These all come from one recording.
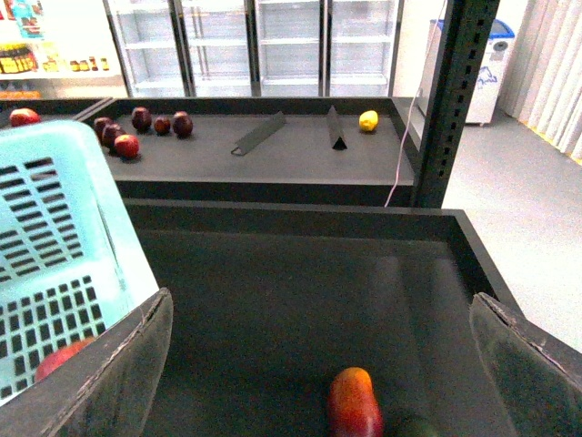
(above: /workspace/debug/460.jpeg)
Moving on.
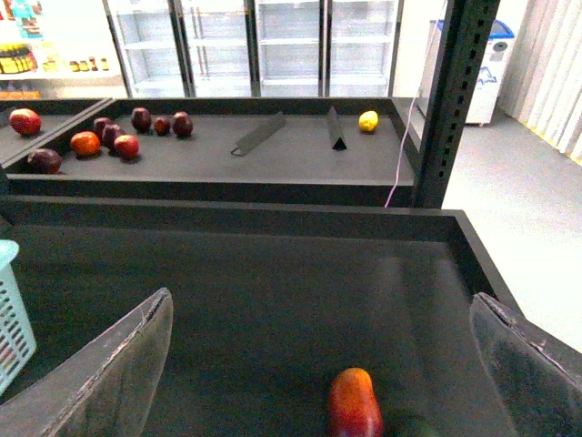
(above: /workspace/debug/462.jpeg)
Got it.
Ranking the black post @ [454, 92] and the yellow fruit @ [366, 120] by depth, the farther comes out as the yellow fruit.
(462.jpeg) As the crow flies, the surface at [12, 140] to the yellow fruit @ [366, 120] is 52 inches.
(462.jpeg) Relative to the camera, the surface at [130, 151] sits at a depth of 45 inches.
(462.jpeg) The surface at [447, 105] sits 26 inches from the camera.
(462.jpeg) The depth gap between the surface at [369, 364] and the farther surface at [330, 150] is 25 inches.
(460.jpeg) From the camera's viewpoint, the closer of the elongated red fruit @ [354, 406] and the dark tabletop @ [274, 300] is the elongated red fruit.
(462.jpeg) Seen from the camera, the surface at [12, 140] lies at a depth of 53 inches.
